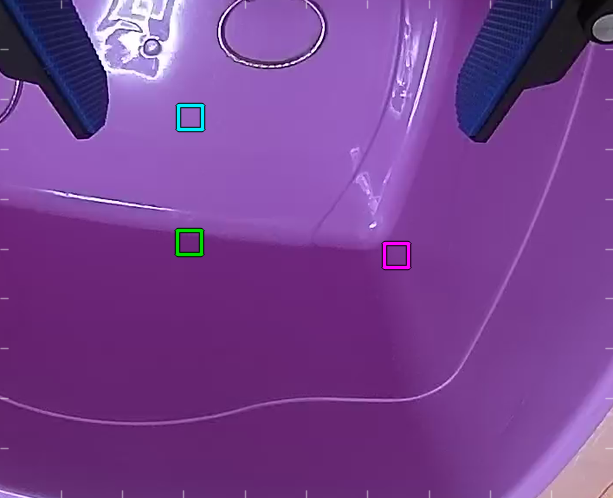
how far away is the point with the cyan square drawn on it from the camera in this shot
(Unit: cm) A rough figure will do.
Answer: around 28 cm
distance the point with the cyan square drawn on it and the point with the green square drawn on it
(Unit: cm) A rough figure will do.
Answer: around 7 cm
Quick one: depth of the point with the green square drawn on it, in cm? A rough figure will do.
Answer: around 30 cm
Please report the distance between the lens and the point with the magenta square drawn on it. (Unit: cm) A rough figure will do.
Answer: around 29 cm
